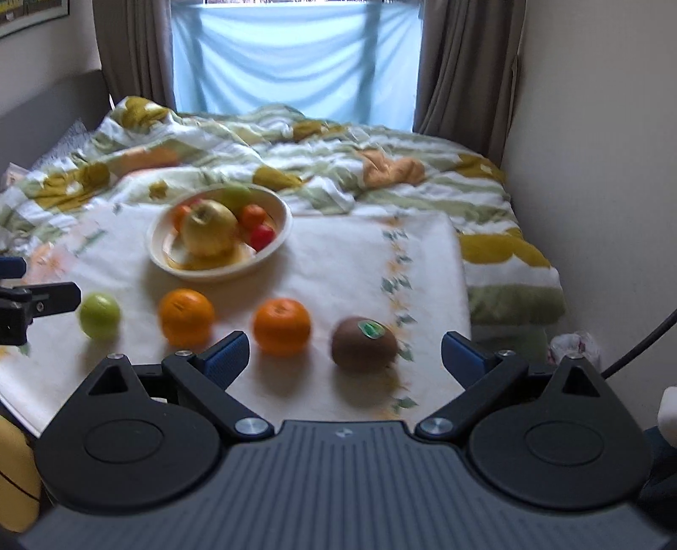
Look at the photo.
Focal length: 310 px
(1) In three-dimensional space, how far apart are the surface at (610, 222) and the surface at (273, 512), in inches?
Solution: 32.5
(2) In three-dimensional space, how far apart are the surface at (546, 27) and the surface at (405, 84), in inches?
Solution: 30.2
(3) In three-dimensional space, how far apart are the surface at (562, 153) and the surface at (150, 48), in inches?
Solution: 70.5
(4) What is the distance between the camera and the surface at (273, 512), in inches?
Solution: 1.4
(5) Determine whether the surface at (575, 122) is located at a distance greater than 10 inches from the camera.
Solution: Yes.
(6) What's the camera depth reading for the surface at (405, 84), in inches?
Solution: 53.1
(7) Which one is closer to the lens, the surface at (150, 48) or the surface at (610, 222), in this image?
Solution: surface at (610, 222)
(8) In this picture, how far from the camera is the surface at (546, 27), in inches?
Solution: 27.7
